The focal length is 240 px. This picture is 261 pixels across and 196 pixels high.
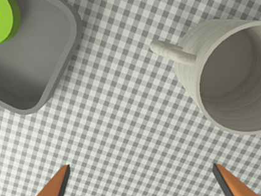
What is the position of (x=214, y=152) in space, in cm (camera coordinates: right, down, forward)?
(11.2, 7.2, 32.5)

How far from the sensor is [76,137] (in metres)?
0.319

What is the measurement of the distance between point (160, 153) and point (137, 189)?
0.218 ft

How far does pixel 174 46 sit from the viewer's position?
254 millimetres

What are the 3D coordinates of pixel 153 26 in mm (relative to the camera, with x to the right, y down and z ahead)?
(26, -81, 273)

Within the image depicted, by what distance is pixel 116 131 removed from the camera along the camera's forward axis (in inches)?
12.43

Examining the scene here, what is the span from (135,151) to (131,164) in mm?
23

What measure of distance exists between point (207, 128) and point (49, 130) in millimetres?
207

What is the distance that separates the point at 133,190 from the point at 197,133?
12.2 centimetres

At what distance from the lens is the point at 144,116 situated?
12.17 inches

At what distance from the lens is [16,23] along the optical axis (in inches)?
10.25

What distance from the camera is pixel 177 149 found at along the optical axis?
324mm

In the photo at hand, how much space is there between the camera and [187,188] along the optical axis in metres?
0.344

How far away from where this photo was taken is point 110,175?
1.108 feet

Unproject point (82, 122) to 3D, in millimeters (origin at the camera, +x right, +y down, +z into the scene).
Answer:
(-62, 31, 312)

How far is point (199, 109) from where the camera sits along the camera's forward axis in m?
0.305

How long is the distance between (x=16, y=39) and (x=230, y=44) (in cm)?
24.6
